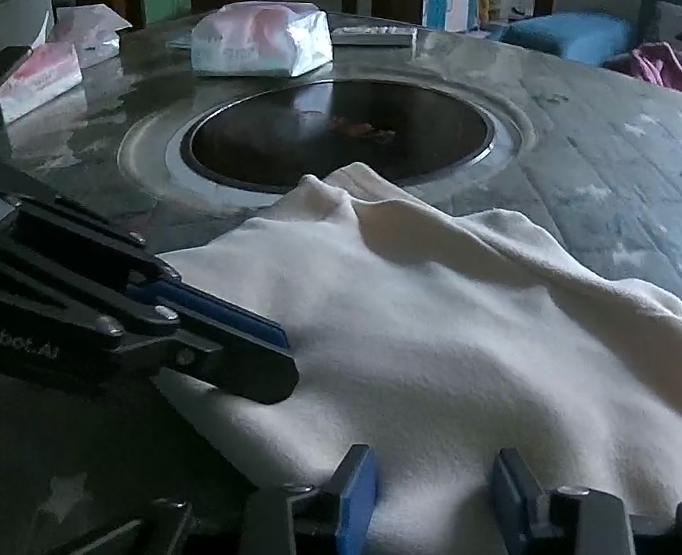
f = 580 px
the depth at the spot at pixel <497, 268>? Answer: Approximately 233 mm.
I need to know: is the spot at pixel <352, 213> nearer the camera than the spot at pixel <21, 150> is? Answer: yes
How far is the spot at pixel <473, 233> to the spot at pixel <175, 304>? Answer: Close to 133 mm.
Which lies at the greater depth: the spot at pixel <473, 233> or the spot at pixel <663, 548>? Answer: The spot at pixel <473, 233> is more distant.
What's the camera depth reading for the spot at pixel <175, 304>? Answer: 178 mm from the camera.
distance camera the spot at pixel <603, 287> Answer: Approximately 194 mm.
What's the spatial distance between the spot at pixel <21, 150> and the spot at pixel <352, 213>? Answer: 356 mm
